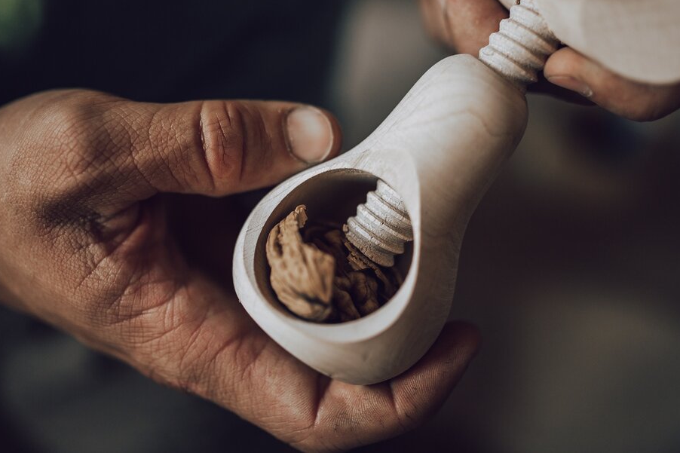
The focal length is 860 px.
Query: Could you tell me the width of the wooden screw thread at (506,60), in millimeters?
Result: 19 millimeters
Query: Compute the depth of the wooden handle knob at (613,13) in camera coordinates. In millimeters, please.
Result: 257 millimeters
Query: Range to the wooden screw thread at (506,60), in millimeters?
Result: 290 millimeters
